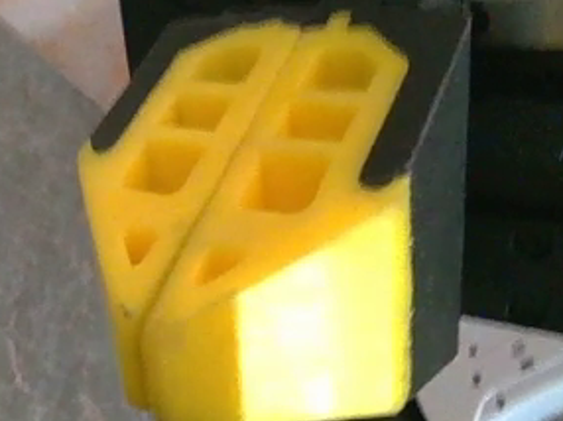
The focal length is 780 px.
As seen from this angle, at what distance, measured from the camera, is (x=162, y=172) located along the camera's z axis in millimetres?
113

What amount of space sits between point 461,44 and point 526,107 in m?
0.033

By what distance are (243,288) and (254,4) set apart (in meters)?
0.075

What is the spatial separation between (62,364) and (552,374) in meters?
0.299

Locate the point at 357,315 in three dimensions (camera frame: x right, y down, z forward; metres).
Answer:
(0.009, 0.013, 0.098)

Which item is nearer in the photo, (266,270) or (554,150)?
(266,270)

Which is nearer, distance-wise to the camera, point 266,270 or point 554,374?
point 266,270

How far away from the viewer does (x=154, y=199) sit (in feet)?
0.340

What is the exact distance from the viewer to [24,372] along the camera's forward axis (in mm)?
478

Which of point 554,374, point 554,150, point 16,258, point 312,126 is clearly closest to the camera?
point 312,126

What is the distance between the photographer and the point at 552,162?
0.478 feet

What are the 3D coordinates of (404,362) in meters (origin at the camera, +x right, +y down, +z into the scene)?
(0.016, 0.020, 0.105)

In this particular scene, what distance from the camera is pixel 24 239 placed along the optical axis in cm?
55.1

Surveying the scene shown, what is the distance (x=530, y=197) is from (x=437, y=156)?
0.047 meters

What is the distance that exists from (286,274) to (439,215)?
0.030 m

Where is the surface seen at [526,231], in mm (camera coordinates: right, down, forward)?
(44, 4, 150)

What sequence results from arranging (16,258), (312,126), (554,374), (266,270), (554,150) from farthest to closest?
(16,258)
(554,374)
(554,150)
(312,126)
(266,270)

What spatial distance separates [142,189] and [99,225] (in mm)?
11

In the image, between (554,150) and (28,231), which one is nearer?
(554,150)

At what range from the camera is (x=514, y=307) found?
15.6 cm

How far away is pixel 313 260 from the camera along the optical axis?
0.305ft

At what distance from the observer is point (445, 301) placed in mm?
123

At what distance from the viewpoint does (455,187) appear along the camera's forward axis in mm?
120
